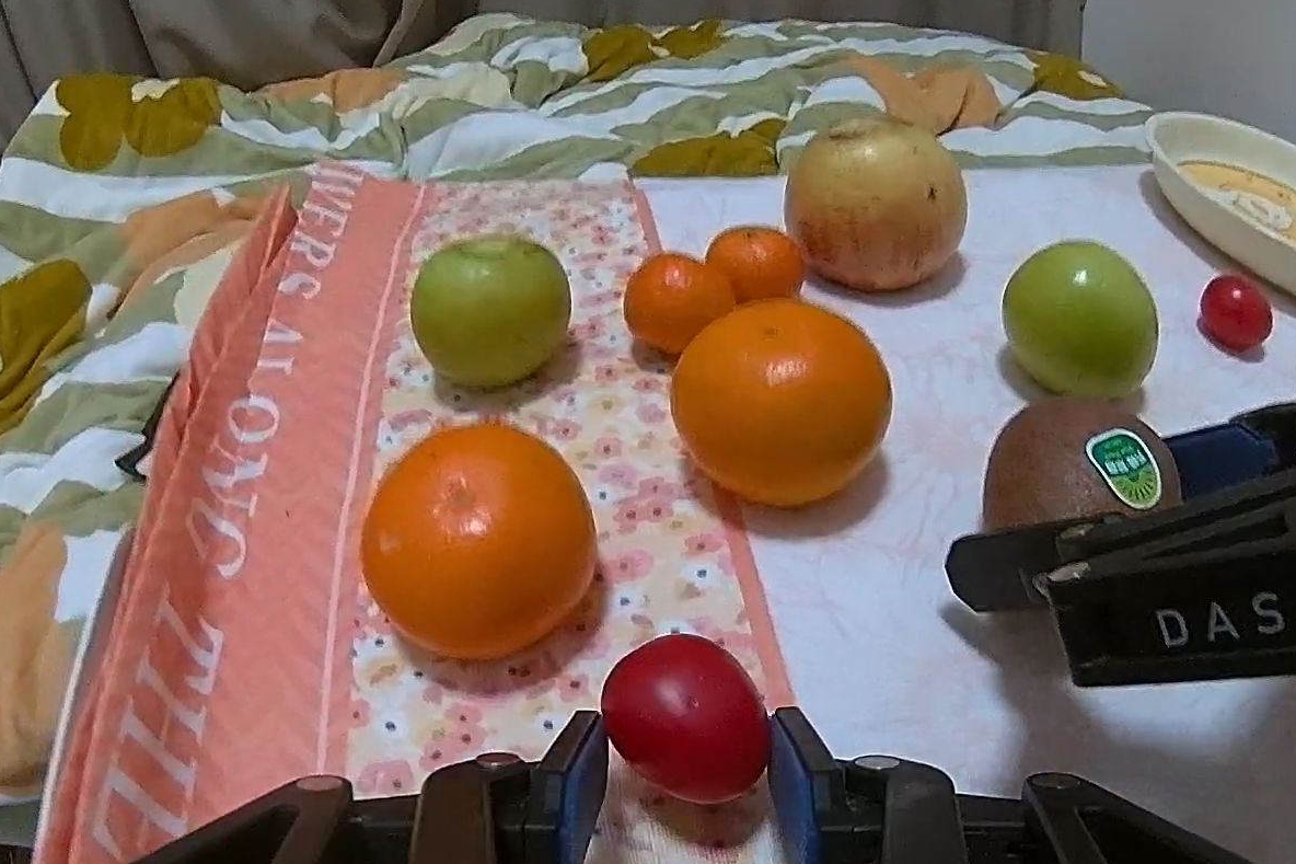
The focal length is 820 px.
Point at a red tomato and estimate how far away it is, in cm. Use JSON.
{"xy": [685, 718], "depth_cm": 14.4}
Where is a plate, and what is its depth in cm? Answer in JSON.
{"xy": [1269, 234], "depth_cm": 28.2}
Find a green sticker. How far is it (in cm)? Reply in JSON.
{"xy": [1123, 461], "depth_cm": 17.3}
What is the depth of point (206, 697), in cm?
18.8
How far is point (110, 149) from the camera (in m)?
0.731
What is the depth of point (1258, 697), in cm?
18.1
